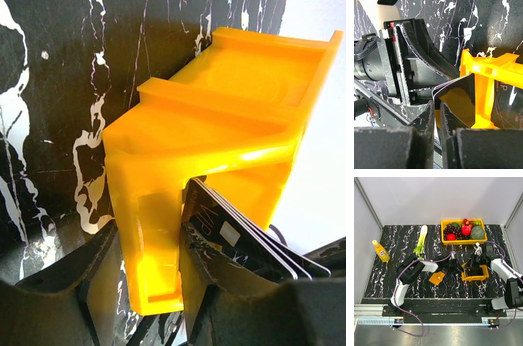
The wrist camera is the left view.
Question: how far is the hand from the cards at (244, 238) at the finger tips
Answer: About 5.0 centimeters from the cards at (244, 238).

